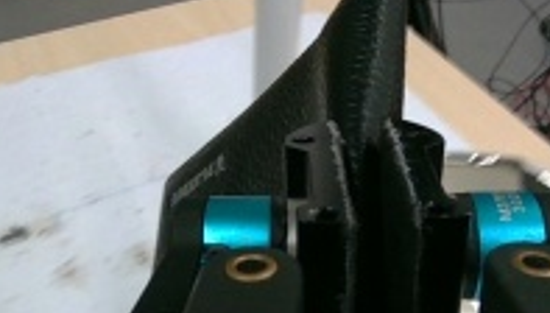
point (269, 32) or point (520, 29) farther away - point (520, 29)
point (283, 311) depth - 6.7 cm
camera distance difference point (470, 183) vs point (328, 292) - 28.4 cm
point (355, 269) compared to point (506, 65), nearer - point (355, 269)
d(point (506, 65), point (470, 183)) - 144.5 cm
